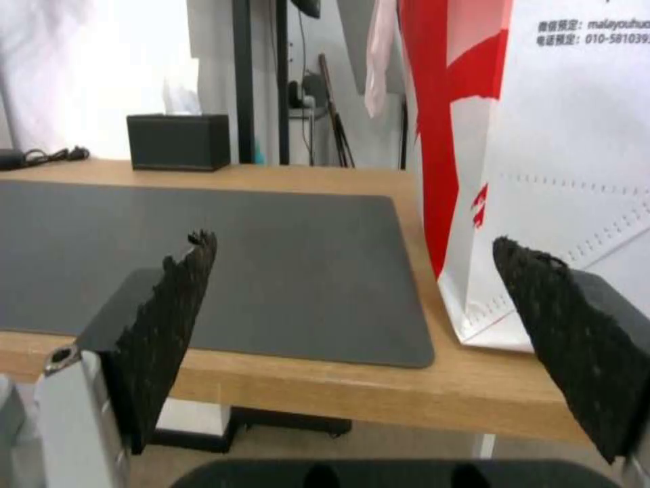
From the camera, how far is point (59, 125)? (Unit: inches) Approximately 35.5 inches
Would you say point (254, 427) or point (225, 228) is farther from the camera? Point (254, 427)
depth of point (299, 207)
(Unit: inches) Approximately 22.1 inches
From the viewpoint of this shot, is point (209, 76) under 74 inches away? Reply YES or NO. YES
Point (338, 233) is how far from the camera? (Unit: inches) Approximately 18.3 inches
